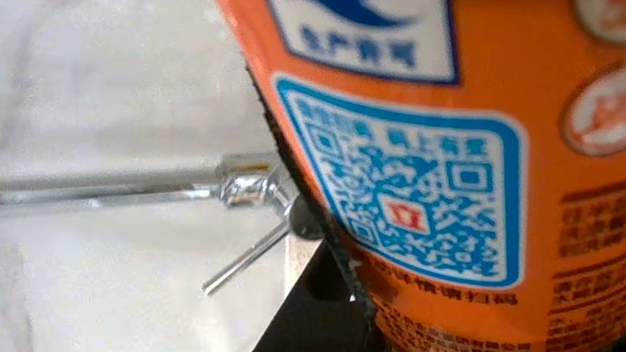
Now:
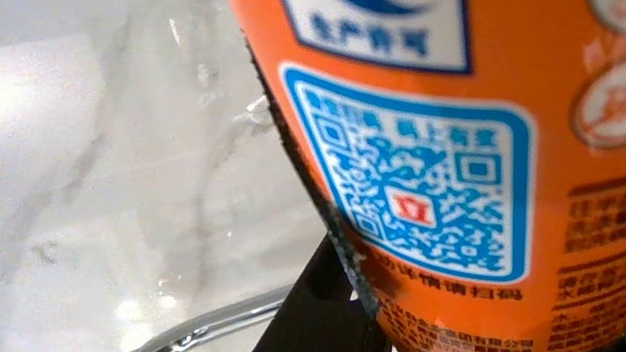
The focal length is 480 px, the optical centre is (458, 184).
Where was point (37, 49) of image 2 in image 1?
out of view
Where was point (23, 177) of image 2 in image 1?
out of view
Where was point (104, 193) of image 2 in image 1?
out of view
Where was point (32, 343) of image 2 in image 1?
out of view
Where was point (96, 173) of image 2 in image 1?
out of view
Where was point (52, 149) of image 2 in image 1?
out of view
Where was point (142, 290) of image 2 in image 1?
out of view
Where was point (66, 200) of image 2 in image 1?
out of view
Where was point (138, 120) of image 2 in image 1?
out of view
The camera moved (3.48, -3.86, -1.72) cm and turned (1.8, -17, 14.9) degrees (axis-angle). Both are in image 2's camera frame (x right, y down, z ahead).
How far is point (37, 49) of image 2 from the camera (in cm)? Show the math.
Match in image 1: out of view, so can't triangulate
Depth ≈ 29.4 cm
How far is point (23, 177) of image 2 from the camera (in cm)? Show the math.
Match in image 1: out of view, so can't triangulate
Depth ≈ 29.5 cm
